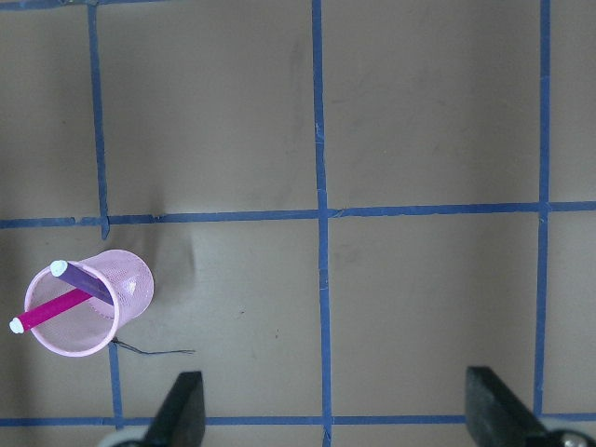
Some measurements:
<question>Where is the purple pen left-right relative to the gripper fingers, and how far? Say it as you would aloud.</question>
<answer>left by twenty-two centimetres</answer>
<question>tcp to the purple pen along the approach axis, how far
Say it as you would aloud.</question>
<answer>twenty-two centimetres</answer>
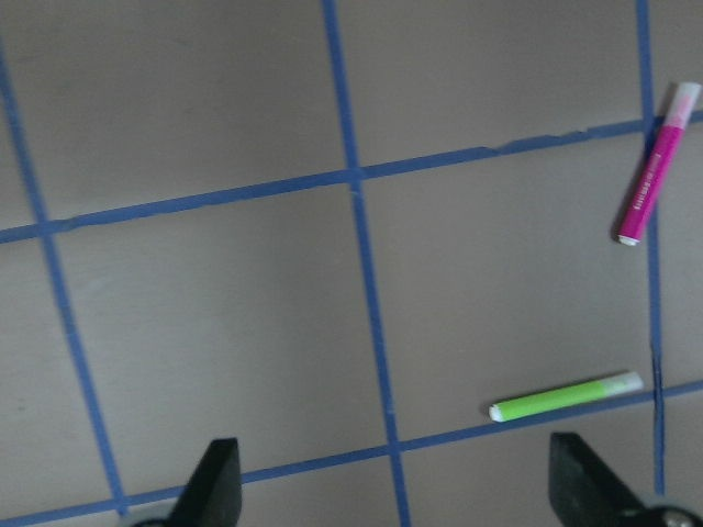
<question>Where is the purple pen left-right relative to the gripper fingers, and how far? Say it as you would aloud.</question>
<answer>right by twenty-four centimetres</answer>
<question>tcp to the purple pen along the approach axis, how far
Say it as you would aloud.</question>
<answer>twenty-six centimetres</answer>
